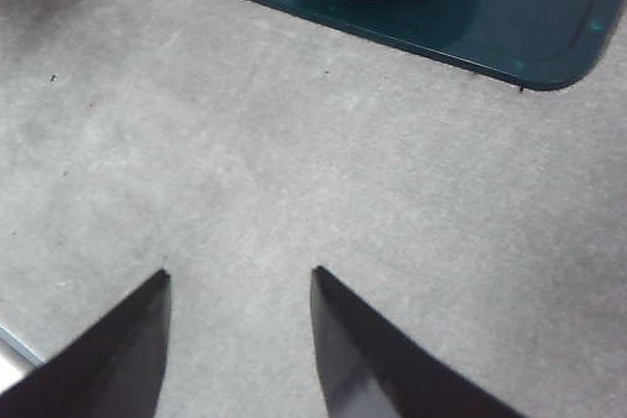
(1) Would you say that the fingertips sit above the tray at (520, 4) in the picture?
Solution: No.
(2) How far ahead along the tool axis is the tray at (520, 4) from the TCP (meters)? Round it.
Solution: 0.21 m.
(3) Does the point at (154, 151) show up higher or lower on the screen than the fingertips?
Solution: Higher.
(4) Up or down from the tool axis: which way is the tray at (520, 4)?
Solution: Up.
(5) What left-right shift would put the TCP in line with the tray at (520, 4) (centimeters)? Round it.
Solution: Right: 15 cm.
